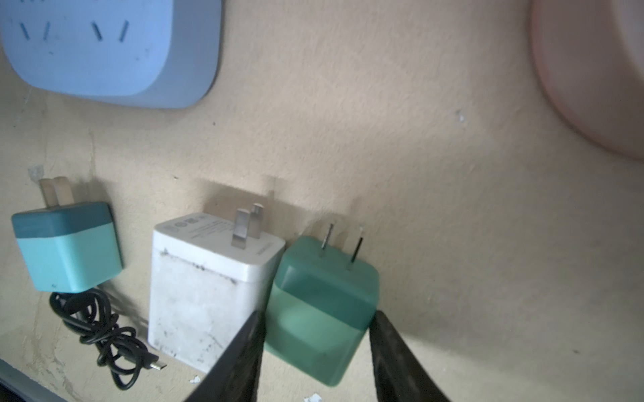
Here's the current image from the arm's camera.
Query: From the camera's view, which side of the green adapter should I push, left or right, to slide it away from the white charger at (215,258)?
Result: Left.
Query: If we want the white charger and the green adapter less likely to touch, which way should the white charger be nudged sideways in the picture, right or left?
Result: Left.
